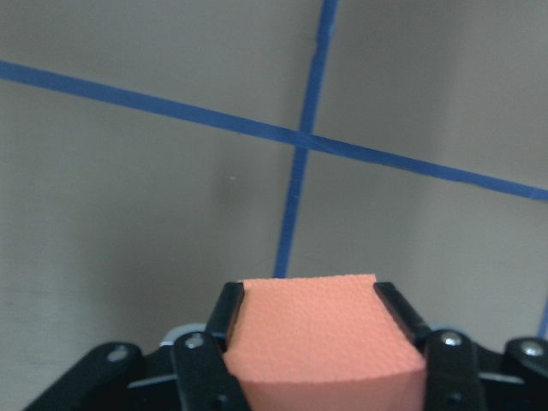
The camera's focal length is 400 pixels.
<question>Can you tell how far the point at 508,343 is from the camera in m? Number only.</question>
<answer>0.104</answer>
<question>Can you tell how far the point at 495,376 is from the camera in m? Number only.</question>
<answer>0.097</answer>
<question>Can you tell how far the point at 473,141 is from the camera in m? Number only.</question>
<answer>0.306</answer>
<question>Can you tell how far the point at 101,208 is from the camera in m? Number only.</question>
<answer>0.243</answer>
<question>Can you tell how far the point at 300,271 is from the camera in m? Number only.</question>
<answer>0.287</answer>
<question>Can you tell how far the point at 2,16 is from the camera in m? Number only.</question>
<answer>0.212</answer>
